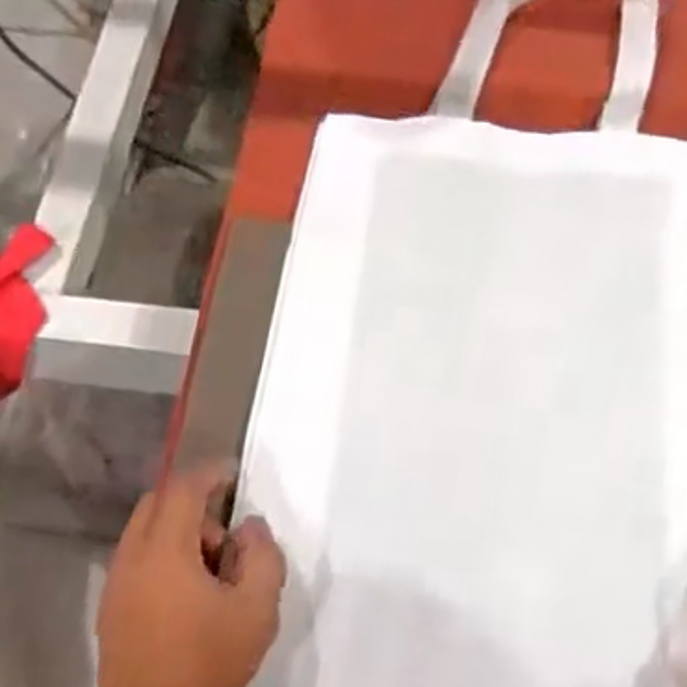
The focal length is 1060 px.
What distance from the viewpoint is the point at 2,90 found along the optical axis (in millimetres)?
1917

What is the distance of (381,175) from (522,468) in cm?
22.6

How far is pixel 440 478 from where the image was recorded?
0.61 m

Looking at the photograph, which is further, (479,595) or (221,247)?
(221,247)

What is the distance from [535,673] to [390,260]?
26.9 centimetres

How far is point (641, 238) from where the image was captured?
26.23 inches

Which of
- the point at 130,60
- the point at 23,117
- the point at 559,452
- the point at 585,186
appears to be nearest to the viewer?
the point at 559,452

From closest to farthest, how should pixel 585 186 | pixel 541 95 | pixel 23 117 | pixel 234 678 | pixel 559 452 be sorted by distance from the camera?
1. pixel 234 678
2. pixel 559 452
3. pixel 585 186
4. pixel 541 95
5. pixel 23 117

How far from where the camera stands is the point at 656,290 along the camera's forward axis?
2.134 ft

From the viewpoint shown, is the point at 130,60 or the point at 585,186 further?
the point at 130,60

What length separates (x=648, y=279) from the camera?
65.5 cm

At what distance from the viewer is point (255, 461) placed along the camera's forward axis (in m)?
0.62

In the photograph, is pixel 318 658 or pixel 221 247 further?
pixel 221 247

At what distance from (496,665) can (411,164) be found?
0.33m

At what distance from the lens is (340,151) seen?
717 mm

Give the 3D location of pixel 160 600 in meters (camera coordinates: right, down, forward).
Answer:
(-0.089, 0.125, 0.526)

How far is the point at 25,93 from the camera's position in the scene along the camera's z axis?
1.81 metres

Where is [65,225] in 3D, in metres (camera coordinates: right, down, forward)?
(-0.213, -0.091, 0.824)

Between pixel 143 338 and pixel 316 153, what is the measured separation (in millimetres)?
199

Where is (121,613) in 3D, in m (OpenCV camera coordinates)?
(-0.108, 0.132, 0.527)

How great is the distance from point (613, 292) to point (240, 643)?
0.31 meters

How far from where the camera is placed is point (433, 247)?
683 millimetres

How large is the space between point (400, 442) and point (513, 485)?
2.79 inches
